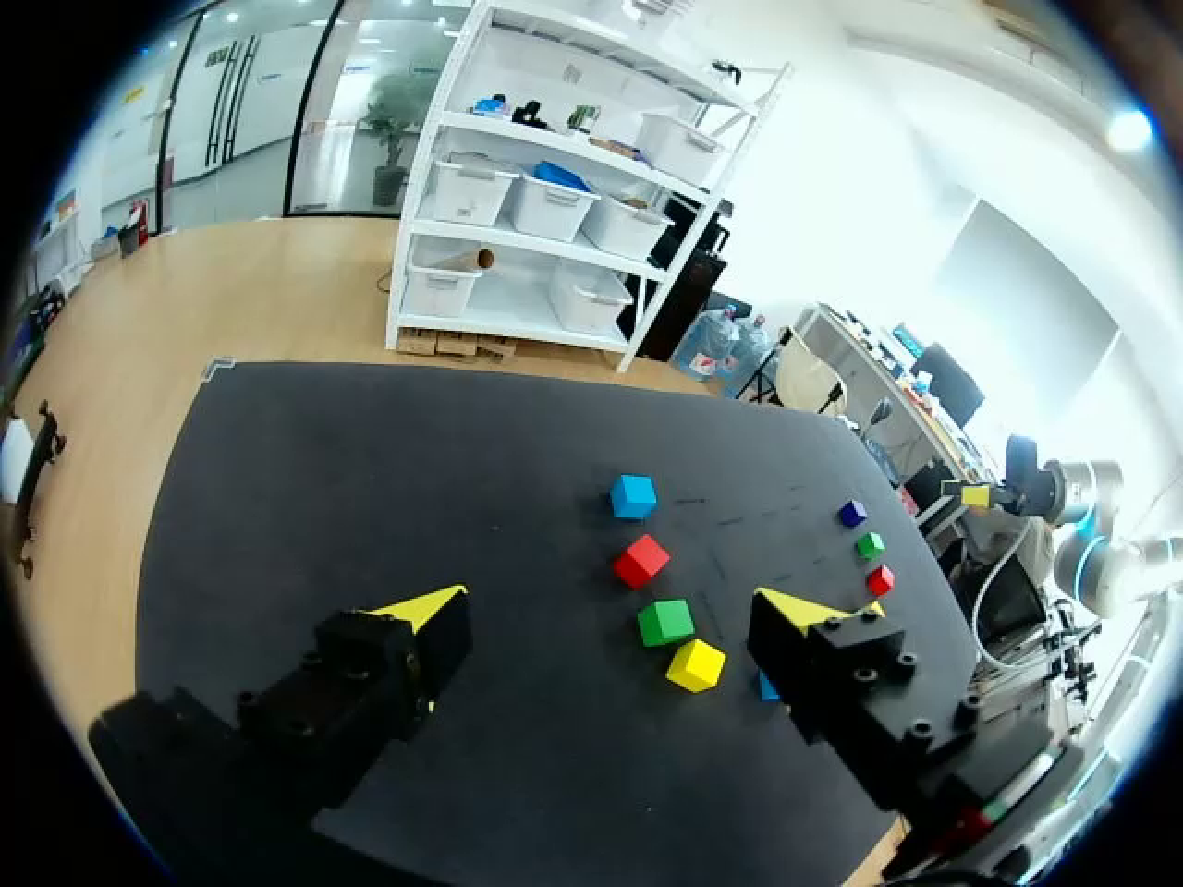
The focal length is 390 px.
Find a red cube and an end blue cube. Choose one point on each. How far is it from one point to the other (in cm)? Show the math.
Red cube: pixel (642, 558), depth ≈ 30.3 cm
End blue cube: pixel (634, 498), depth ≈ 34.7 cm
Offset in the image plane ≈ 4.5 cm
Depth offset = 34.7 − 30.3 = 4.4 cm
Total distance = √(offset in the image plane² + depth offset²) = √(4.5² + 4.4²) = 6.3 cm
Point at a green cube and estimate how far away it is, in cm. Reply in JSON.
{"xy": [668, 623], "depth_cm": 27.1}
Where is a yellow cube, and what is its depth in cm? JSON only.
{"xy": [695, 666], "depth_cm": 25.3}
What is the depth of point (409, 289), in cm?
127.6
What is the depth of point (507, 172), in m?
1.035
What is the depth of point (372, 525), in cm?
25.3
